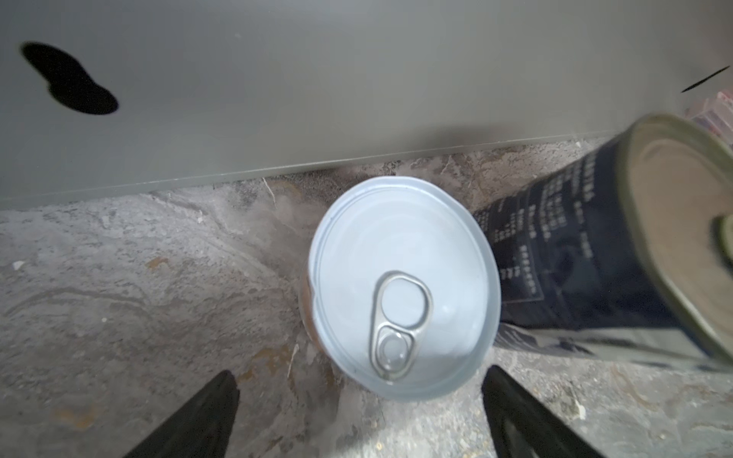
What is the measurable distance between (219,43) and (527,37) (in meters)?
0.117

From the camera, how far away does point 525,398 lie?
75 mm

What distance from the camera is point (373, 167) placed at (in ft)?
0.573

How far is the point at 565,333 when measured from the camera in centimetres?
8.8

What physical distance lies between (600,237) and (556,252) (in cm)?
1.3

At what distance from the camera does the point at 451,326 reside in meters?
0.094

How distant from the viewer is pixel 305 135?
0.125m

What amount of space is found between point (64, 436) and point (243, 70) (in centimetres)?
14.9

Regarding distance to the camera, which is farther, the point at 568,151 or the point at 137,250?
the point at 568,151

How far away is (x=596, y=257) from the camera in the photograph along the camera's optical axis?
74 mm

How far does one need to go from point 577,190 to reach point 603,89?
145 millimetres

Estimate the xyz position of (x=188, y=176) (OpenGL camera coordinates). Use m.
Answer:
(-0.086, 0.027, -0.129)

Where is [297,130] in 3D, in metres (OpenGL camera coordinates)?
(-0.029, 0.046, -0.120)

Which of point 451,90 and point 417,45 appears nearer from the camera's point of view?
point 417,45

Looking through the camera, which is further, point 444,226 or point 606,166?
point 444,226

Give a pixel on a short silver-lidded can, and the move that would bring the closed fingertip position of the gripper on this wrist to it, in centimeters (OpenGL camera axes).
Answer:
[400,285], offset (1.5, 3.4, 0.1)

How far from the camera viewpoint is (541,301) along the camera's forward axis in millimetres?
92

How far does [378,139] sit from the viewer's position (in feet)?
0.484
